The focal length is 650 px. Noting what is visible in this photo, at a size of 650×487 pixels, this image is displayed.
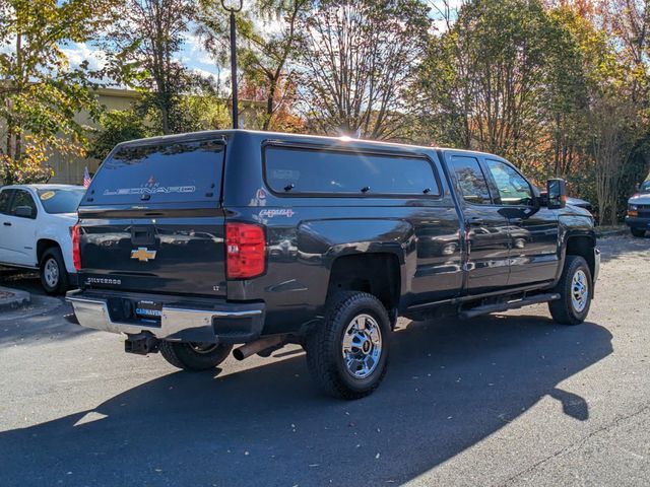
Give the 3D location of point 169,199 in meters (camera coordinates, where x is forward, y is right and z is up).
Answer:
(4.77, -1.15, 0.33)

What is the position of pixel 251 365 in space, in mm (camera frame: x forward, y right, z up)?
(6152, -698, -1161)

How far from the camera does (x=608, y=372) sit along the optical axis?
562 cm

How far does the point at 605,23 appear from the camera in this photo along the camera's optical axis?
25391mm

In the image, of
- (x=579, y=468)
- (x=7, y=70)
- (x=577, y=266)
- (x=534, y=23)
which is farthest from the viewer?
(x=534, y=23)

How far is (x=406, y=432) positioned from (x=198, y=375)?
2.21 meters

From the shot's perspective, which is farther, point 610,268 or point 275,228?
point 610,268

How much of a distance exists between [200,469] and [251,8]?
18.3 meters

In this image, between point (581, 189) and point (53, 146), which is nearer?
point (53, 146)

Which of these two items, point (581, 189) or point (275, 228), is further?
point (581, 189)

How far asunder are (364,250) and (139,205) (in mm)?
1759

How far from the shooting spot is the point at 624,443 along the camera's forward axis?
4.09 meters

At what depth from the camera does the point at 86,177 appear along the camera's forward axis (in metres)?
12.9

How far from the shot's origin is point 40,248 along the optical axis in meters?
10.4

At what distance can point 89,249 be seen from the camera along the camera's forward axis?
525 cm

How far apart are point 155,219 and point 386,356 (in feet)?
7.07

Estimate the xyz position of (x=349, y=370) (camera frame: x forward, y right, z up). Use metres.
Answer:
(5.04, 0.19, -0.99)

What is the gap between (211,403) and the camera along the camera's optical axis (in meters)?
5.05

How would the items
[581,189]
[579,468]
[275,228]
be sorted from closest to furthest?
[579,468]
[275,228]
[581,189]

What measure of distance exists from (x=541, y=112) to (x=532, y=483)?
18.1 meters

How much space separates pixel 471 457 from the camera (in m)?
3.95

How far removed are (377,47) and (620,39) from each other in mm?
11817

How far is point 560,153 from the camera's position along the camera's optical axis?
907 inches
